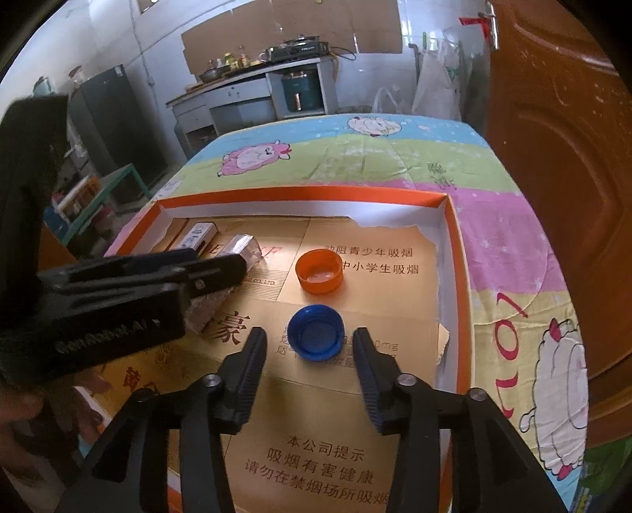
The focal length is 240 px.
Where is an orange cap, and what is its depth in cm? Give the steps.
Location: (319, 268)
Opposite edges: (296, 272), (342, 270)
Apparent size = √((342 − 296)² + (272 − 270)²) = 46 px
Actual size ≈ 3.0 cm
Distance = focal length × actual size ÷ apparent size = 240 × 3.0 ÷ 46 = 15.7 cm
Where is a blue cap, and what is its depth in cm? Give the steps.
Location: (316, 328)
Opposite edges: (287, 332), (344, 332)
Apparent size = 344 − 287 = 57 px
Actual size ≈ 3.0 cm
Distance = focal length × actual size ÷ apparent size = 240 × 3.0 ÷ 57 = 12.6 cm
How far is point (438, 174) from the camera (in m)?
0.23
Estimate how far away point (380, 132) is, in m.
0.32
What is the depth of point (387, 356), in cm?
9.2
